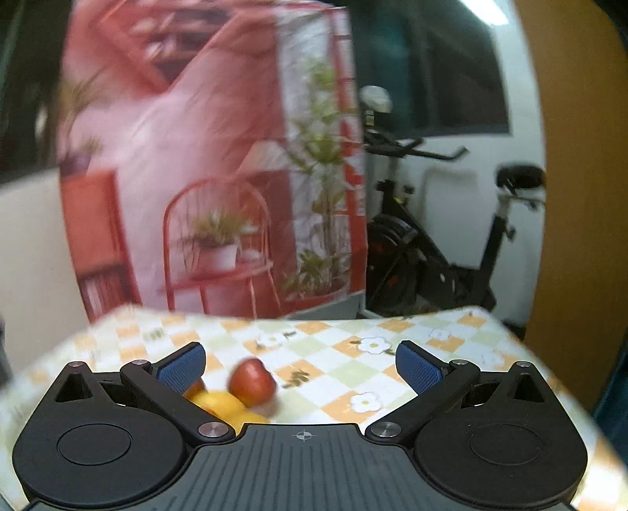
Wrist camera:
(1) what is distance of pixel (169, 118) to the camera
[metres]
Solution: 0.817
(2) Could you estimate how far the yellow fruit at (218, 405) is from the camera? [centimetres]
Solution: 29.0
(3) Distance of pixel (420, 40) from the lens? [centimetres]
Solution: 122.3
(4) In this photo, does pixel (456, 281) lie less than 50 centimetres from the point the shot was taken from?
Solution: nope
